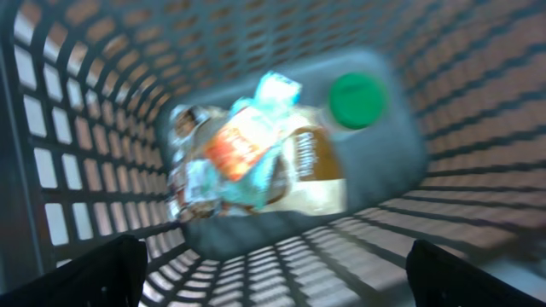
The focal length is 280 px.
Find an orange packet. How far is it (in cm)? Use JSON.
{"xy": [243, 140], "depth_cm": 32.5}
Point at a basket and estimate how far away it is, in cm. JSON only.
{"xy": [107, 60], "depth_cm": 26.1}
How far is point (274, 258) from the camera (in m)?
0.294
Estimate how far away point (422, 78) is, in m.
0.369
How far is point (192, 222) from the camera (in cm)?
35.9
